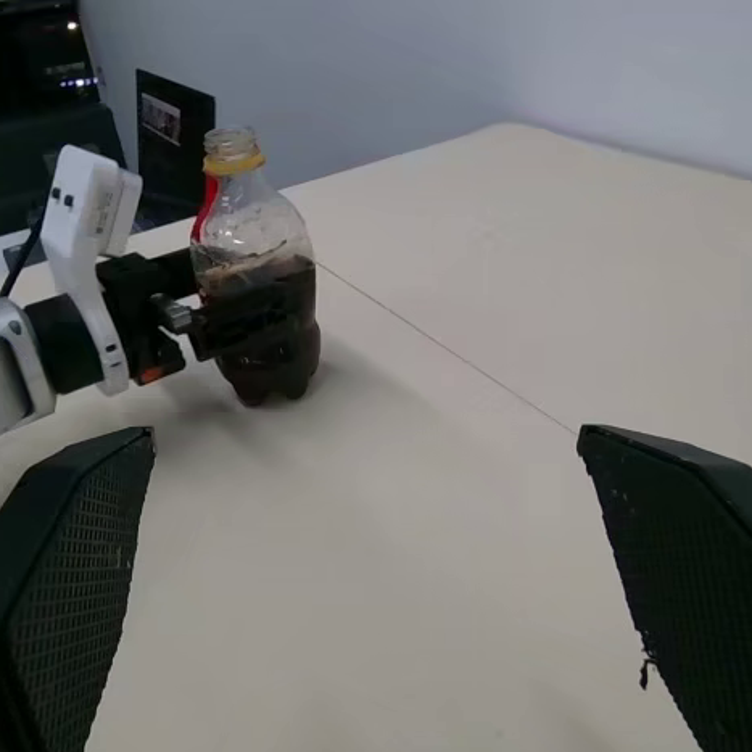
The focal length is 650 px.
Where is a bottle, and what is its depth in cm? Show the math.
Pixel: (250, 237)
Edge pixels: (196, 278), (312, 250)
Size in pixels = sqrt((312 - 196)^2 + (278 - 250)^2) = 119 px
Actual size: about 6.2 cm
Distance = focal length * actual size / size in pixels = 650 * 6.2 / 119 = 33.9 cm
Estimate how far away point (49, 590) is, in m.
0.065
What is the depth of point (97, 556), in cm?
7.7
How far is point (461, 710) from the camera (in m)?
0.225
